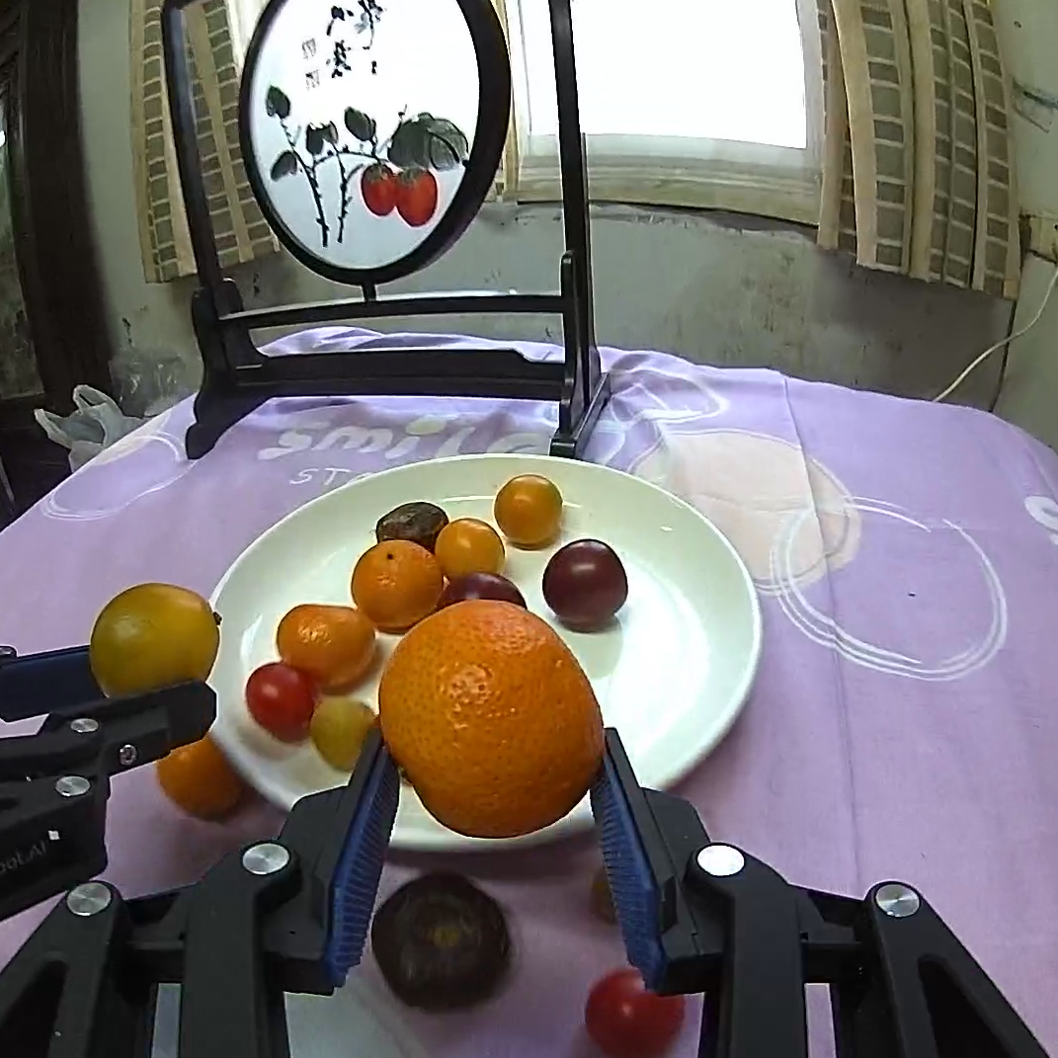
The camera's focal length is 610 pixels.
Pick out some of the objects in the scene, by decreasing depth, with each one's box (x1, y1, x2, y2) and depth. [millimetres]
- clear plastic bag: [35, 384, 143, 471], 1012 mm
- red cherry tomato: [361, 163, 398, 216], 365 mm
- red cherry tomato: [396, 168, 439, 227], 350 mm
- dark purple grape: [542, 539, 628, 630], 265 mm
- white plate: [210, 454, 762, 851], 256 mm
- dark purple grape: [438, 572, 527, 609], 254 mm
- red cherry tomato: [245, 662, 316, 743], 228 mm

